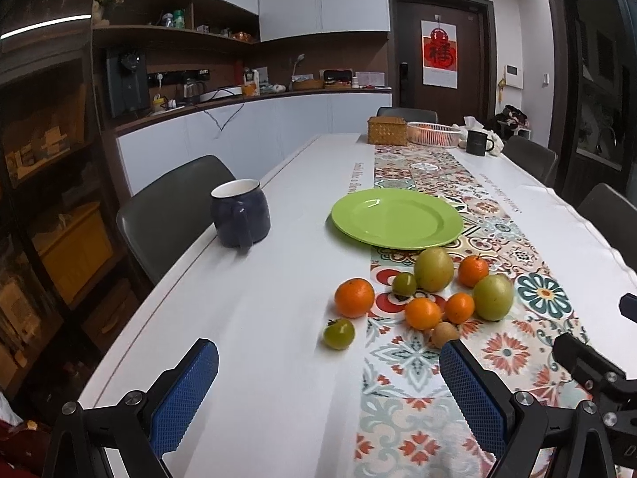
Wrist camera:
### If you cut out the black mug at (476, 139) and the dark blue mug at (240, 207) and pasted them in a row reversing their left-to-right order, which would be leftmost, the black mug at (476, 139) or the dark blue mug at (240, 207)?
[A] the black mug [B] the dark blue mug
[A] the black mug

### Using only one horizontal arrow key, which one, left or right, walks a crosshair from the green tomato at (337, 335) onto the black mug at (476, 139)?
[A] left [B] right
[B] right

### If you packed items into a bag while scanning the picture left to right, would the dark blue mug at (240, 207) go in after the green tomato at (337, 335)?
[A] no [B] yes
[A] no

